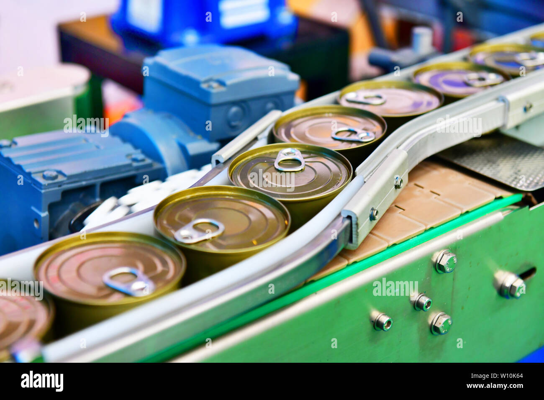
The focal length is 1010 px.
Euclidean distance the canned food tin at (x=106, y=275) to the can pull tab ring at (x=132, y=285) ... 1.6 centimetres
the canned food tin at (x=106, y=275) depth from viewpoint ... 55.7 centimetres
